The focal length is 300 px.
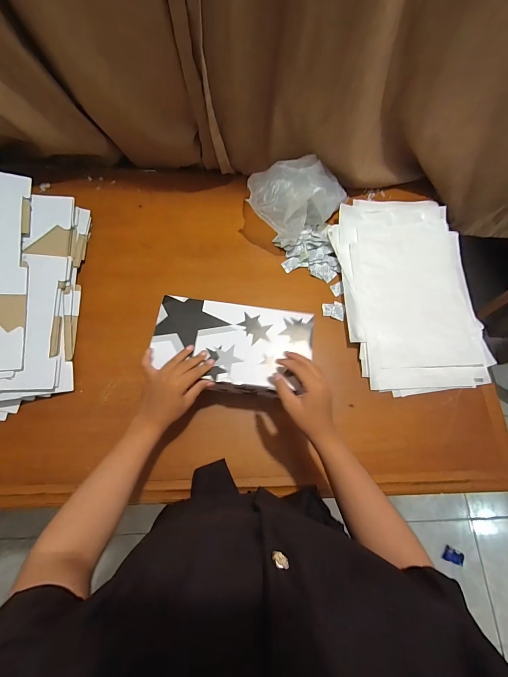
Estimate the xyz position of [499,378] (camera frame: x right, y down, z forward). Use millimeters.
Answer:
(1201, 194, 1463)

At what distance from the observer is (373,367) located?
2.000 feet

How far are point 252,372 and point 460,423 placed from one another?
1.400ft

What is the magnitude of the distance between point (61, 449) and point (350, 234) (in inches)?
29.31

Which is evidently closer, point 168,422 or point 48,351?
point 168,422

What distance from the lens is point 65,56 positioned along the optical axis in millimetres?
519

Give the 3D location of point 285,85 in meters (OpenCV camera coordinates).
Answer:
(0.057, -0.462, 0.546)

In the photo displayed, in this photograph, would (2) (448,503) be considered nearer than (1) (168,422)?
No

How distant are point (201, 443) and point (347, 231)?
56.6 cm

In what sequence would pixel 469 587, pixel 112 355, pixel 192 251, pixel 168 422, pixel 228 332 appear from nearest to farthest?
pixel 168 422, pixel 228 332, pixel 112 355, pixel 192 251, pixel 469 587

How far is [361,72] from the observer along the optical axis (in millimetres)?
489

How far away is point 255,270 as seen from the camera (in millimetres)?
704

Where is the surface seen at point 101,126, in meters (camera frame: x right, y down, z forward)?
(-0.331, -0.462, 0.650)

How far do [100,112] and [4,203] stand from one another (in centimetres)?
27.1

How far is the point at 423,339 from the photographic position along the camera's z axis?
63.9 cm

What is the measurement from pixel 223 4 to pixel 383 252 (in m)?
0.526

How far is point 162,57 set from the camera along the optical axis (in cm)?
52.6

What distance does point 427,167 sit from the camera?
714 mm

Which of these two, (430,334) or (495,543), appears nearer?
(430,334)

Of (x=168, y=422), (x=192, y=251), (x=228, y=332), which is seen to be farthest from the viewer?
(x=192, y=251)

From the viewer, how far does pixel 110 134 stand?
0.669 m

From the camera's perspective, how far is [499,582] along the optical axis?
1.105m

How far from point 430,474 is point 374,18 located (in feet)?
2.425
